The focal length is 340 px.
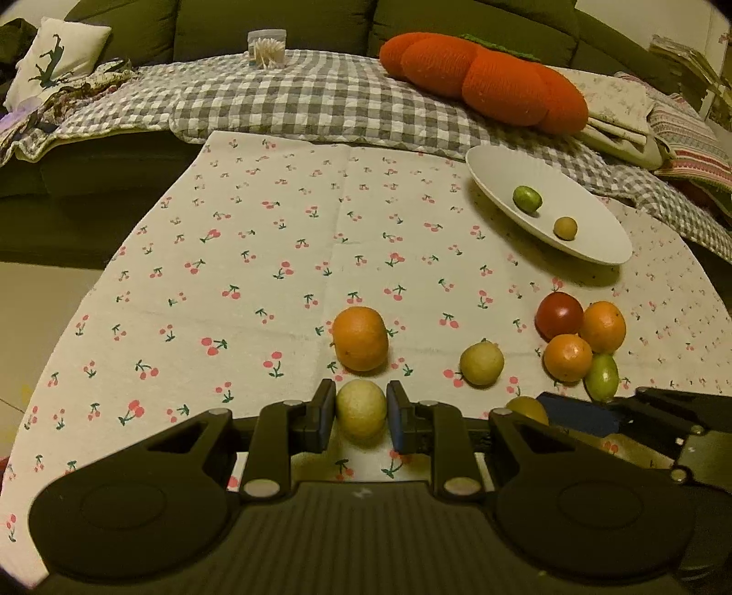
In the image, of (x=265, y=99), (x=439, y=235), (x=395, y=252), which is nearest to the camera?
(x=395, y=252)

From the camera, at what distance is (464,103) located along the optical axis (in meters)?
0.433

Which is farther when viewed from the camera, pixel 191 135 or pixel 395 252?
pixel 191 135

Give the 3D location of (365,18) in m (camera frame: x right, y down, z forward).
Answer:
(0.009, -0.776, 0.667)

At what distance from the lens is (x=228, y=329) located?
0.204 metres

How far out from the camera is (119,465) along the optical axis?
0.185 feet

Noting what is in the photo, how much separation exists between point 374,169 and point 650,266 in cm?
39.6

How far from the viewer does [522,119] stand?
0.385 metres

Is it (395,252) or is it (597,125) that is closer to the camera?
(395,252)

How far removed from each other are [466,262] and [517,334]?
80 mm

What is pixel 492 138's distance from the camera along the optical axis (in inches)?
16.03

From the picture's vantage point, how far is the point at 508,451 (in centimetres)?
7.4

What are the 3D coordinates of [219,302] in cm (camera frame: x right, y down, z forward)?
(-9.6, -0.4, 21.7)

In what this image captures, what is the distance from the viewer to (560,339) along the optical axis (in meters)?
0.198

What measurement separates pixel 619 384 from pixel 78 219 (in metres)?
0.840

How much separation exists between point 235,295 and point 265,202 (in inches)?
4.69

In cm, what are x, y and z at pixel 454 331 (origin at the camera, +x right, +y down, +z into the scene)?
(6.3, 1.6, 22.7)

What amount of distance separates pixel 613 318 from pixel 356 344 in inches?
7.89

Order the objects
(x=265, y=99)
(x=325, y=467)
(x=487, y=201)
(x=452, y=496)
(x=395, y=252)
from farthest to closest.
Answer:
(x=265, y=99) → (x=487, y=201) → (x=395, y=252) → (x=325, y=467) → (x=452, y=496)

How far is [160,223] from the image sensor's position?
0.265 metres

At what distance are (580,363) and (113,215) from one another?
68.7 cm

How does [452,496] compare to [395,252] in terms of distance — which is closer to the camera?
[452,496]

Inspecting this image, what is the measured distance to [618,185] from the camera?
1.365ft
